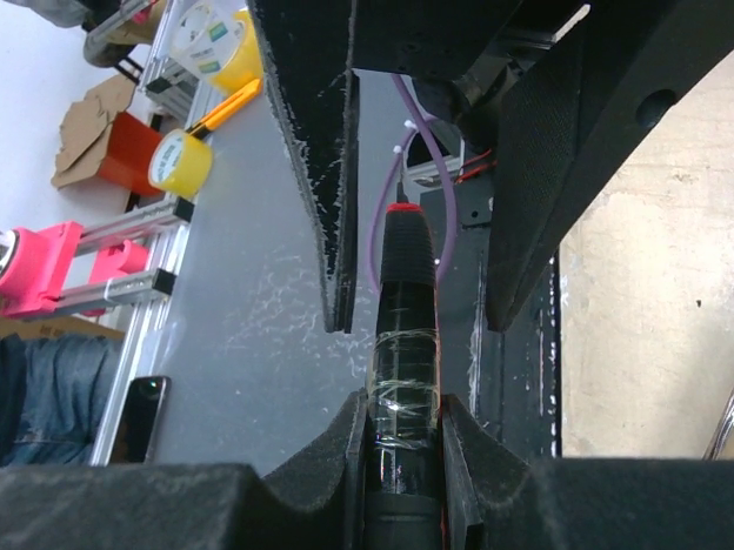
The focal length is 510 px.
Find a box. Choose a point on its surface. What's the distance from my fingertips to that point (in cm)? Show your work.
Where the fingertips would meet: at (407, 379), depth ~ 14.8 cm
Box: at (108, 141), depth ~ 241.8 cm
Ahead = object depth - fingertip depth = 241.8 - 14.8 = 227.0 cm
Right of the fingertips ~ -145.7 cm
Down from the fingertips ~ -73.0 cm
Total distance = sqrt(ahead**2 + right**2 + down**2) = sqrt(227.0**2 + (-145.7)**2 + (-73.0)**2) = 279.4 cm
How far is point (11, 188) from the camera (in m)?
2.355
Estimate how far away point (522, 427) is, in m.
0.371
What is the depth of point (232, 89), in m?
0.774
